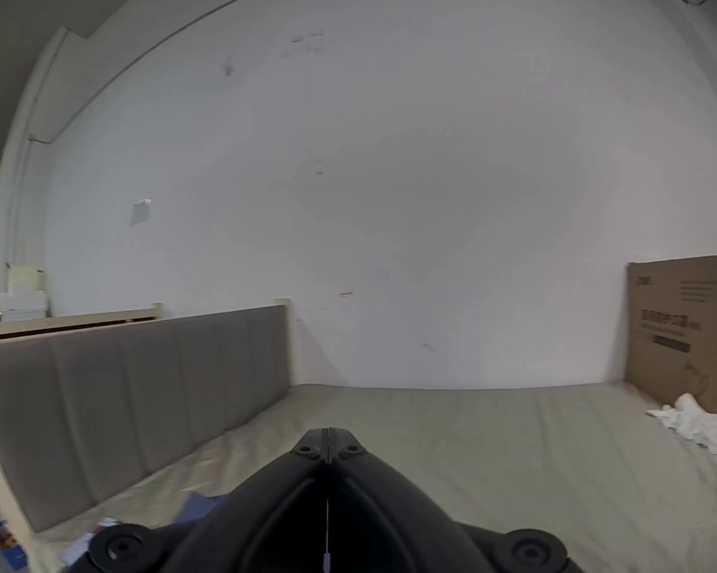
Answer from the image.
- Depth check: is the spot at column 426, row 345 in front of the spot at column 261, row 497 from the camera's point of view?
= no
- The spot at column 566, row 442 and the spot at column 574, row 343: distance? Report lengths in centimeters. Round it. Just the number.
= 58
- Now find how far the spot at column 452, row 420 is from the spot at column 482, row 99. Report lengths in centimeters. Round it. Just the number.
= 130
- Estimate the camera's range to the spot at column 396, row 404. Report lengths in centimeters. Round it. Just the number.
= 97
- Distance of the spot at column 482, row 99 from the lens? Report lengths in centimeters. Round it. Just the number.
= 108
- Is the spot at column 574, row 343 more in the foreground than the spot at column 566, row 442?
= no
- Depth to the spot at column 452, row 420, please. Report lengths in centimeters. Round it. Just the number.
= 81
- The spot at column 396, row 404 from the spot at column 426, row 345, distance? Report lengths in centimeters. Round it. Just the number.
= 29
